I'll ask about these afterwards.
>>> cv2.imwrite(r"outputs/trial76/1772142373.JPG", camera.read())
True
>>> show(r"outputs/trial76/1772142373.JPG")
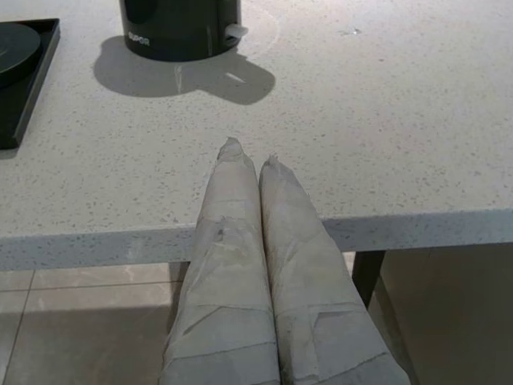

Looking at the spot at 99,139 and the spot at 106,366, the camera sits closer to the spot at 99,139.
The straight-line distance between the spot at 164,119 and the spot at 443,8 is 389 millimetres.
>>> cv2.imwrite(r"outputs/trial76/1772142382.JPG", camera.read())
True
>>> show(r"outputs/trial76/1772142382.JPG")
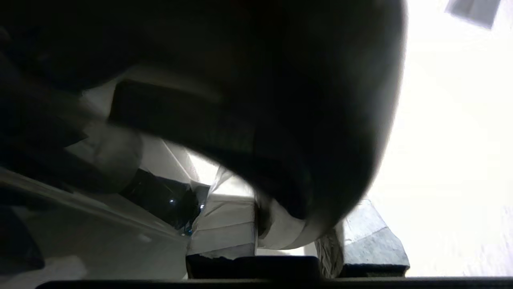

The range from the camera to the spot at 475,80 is 307 millimetres.
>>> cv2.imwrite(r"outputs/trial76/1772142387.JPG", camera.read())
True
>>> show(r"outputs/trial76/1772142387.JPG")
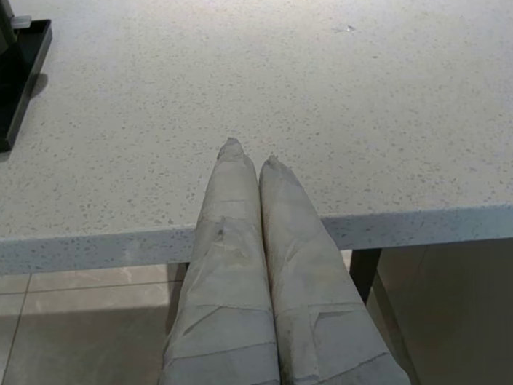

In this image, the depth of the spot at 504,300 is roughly 743 millimetres.
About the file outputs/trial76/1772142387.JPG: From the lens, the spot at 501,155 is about 378 millimetres away.
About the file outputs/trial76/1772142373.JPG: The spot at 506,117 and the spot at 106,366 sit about 1077 millimetres from each other.
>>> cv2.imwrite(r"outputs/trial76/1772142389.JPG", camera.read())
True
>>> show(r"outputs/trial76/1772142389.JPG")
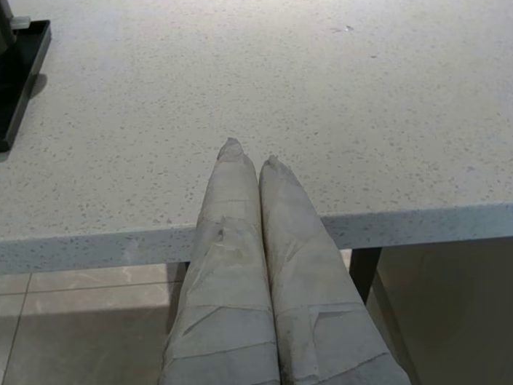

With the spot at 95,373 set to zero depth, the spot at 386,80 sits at -681 millimetres.
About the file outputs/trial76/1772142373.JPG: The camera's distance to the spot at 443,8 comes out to 592 millimetres.
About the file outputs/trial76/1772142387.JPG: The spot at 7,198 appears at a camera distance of 335 millimetres.
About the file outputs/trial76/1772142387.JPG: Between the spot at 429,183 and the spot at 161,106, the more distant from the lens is the spot at 161,106.
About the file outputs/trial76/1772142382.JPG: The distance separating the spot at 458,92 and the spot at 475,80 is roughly 28 millimetres.
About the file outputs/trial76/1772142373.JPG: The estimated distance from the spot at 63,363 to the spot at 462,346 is 933 millimetres.
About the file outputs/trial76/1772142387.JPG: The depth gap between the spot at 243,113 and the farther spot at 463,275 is 446 millimetres.
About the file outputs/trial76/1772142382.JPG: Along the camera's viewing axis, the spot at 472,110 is 292 millimetres out.
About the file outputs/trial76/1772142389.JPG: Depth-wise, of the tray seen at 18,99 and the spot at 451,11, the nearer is the tray seen at 18,99.
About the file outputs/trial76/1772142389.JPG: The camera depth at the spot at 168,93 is 443 millimetres.
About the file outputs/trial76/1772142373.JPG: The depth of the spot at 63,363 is 1155 millimetres.
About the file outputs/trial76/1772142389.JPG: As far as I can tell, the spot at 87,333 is 1221 millimetres from the camera.
